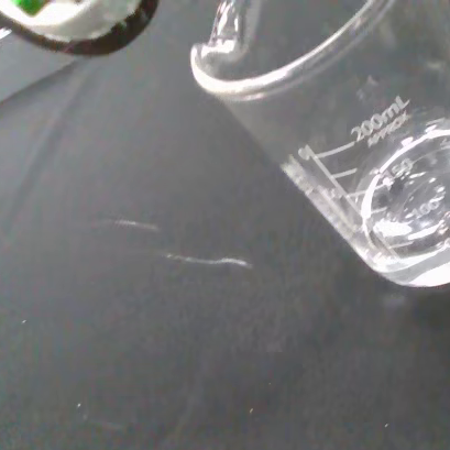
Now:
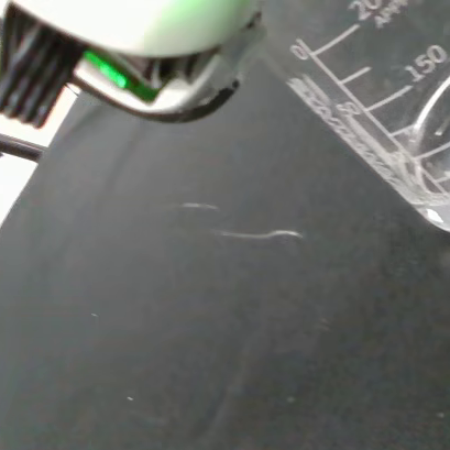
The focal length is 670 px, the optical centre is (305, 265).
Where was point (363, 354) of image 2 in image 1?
[317, 375]
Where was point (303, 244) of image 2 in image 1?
[252, 274]
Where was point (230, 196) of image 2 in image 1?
[171, 219]
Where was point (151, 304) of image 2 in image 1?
[93, 316]
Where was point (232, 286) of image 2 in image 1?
[182, 306]
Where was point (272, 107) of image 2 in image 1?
[209, 138]
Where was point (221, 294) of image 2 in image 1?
[171, 312]
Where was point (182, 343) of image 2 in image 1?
[132, 356]
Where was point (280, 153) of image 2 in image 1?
[221, 185]
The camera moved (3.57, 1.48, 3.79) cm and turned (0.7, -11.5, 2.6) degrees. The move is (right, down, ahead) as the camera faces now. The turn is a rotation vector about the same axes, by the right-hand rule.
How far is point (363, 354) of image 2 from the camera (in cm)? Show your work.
Match in image 1: (317, 375)
Lens distortion: small
With the camera's turn undone = (317, 375) rotated by (-0.7, 11.5, -2.6) degrees = (459, 383)
Parallax in x = 459 - 363 = 96 px
Pixels from centre = 459 - 305 = 154 px
Depth = (focal length * move right - pixels from centre * move ahead) / parallax = (670 * 3.57 - 154 * 3.79) / 96 = (2391.9 - 583.66) / 96 = 1808.24 / 96 = 18.8 cm
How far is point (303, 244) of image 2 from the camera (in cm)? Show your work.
Match in image 1: (252, 274)
Lens distortion: small
With the camera's turn undone = (252, 274) rotated by (-0.7, 11.5, -2.6) degrees = (388, 282)
Parallax in x = 388 - 303 = 85 px
Pixels from centre = 388 - 305 = 83 px
Depth = (focal length * move right - pixels from centre * move ahead) / parallax = (670 * 3.57 - 83 * 3.79) / 85 = (2391.9 - 314.57) / 85 = 2077.33 / 85 = 24.4 cm
